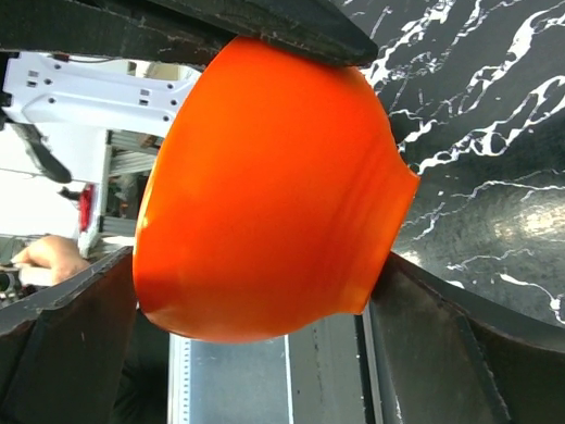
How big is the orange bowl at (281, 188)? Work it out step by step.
True span ≈ 8.0 cm
Edges: (235, 342), (318, 64)
Span in the image = √((318 - 235)² + (342 - 64)²) = 290 px
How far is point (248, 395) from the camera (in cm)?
58.6
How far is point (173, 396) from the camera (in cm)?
83.6
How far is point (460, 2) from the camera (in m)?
0.369
